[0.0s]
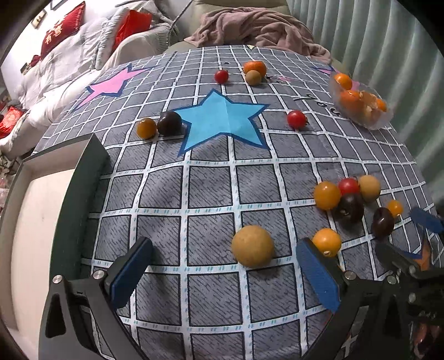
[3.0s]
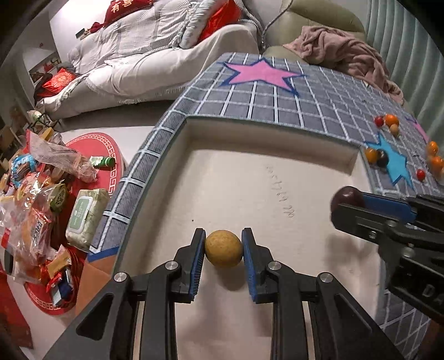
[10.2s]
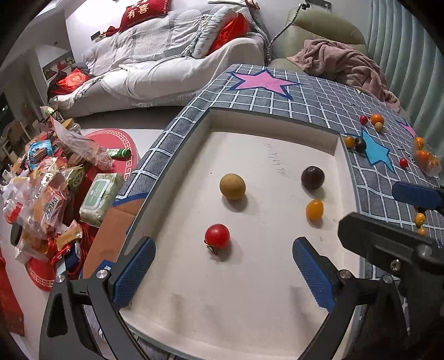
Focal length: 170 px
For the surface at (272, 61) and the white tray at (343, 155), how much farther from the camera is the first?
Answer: 0.560 m
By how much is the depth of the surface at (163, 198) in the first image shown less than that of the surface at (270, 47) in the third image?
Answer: 0.663 m
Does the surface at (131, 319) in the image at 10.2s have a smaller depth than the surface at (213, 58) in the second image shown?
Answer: Yes
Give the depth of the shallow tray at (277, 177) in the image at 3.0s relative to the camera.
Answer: 0.167 m
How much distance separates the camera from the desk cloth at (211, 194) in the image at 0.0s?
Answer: 0.133 m
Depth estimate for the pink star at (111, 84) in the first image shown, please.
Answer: 0.279 m
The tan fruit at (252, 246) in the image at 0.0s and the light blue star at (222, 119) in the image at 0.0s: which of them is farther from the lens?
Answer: The light blue star
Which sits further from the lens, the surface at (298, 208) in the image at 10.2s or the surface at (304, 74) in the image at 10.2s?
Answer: The surface at (304, 74) in the image at 10.2s
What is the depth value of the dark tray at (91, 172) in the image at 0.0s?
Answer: 0.127 m
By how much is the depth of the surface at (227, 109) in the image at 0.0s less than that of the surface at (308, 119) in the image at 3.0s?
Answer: 0.031 m
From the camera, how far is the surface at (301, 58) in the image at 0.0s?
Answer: 0.352 m
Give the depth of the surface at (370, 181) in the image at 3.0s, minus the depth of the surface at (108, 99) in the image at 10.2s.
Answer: -0.989 m
